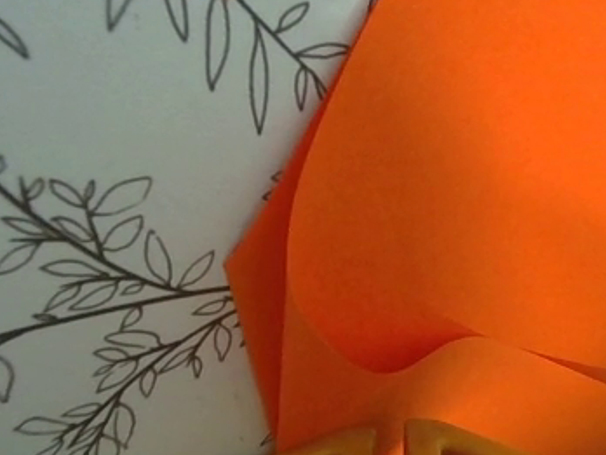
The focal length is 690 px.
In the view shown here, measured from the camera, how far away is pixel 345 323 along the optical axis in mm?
81

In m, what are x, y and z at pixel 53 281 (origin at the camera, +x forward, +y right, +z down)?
(0.060, -0.021, 0.004)

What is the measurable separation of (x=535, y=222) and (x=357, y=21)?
4.3 cm

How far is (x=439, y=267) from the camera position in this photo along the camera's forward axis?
0.085m

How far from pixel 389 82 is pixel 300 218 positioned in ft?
0.054

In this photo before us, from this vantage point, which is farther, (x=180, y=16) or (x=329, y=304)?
(x=329, y=304)

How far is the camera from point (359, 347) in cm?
8.4

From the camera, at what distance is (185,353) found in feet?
0.232

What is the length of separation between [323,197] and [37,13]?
3.2 centimetres

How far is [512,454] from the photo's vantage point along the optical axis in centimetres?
7.8

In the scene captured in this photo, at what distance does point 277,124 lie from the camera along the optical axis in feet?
0.210

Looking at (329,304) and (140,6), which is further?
(329,304)

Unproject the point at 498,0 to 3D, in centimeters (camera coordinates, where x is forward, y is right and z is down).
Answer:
(7.0, 2.1, -2.4)

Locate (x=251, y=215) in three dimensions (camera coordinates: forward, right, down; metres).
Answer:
(0.067, -0.005, -0.001)

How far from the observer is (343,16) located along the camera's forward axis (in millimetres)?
62

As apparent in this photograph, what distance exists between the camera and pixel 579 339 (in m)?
0.111

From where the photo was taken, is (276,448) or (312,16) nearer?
(312,16)

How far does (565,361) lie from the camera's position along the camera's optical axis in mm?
113

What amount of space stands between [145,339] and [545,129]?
5.3 cm
